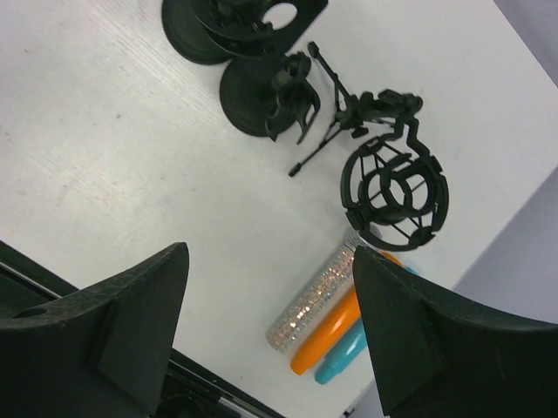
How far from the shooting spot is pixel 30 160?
42.9 centimetres

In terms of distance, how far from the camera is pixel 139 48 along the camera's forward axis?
428mm

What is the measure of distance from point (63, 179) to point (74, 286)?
148mm

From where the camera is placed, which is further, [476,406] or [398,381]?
[398,381]

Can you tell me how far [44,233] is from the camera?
0.449 m

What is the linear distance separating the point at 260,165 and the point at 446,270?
0.365 m

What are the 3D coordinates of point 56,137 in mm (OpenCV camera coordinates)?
(-279, -89, 429)

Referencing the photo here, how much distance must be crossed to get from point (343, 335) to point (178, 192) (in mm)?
334

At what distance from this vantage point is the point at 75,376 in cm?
6.6

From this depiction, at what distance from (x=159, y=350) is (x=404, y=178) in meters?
0.241

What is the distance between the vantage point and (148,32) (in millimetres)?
426

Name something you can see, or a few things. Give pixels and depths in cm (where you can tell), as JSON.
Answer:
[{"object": "glitter microphone", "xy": [318, 295], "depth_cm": 50.7}, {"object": "tripod shock mount", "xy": [396, 187]}]

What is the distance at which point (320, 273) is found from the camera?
0.521m

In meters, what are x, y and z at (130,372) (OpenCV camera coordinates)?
(-0.039, 0.043, 0.090)

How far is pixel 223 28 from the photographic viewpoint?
0.769 ft

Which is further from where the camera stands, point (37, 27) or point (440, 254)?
point (440, 254)

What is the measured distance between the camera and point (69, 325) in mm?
63

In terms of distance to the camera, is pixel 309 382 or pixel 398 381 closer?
pixel 398 381
